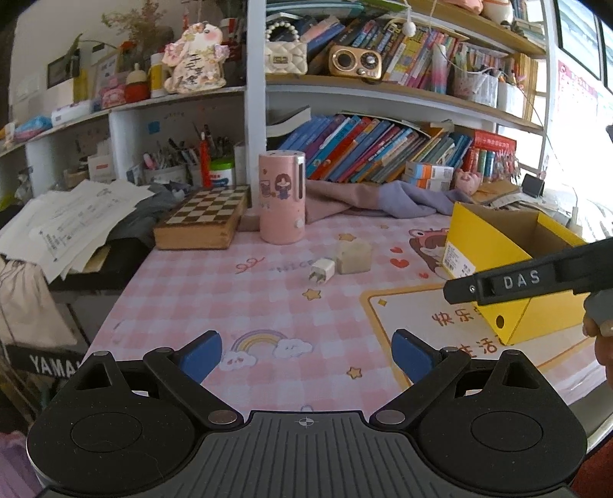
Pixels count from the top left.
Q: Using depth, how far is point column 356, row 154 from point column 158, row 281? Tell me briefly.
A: Going straight from point column 356, row 154 to point column 158, row 281 covers 0.608 meters.
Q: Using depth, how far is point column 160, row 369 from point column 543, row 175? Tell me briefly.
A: Going straight from point column 160, row 369 to point column 543, row 175 covers 1.150 meters.
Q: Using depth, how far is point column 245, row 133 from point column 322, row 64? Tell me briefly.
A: Going straight from point column 245, row 133 to point column 322, row 64 covers 0.268 meters.
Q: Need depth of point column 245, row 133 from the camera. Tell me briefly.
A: The depth of point column 245, row 133 is 0.631 meters.
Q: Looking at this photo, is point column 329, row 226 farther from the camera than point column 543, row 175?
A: nope
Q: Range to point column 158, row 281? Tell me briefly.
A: Looking through the camera, point column 158, row 281 is about 0.417 meters away.
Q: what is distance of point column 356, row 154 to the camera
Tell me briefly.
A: Point column 356, row 154 lies at roughly 0.755 meters from the camera.
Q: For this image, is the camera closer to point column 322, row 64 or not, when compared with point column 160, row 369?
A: nope
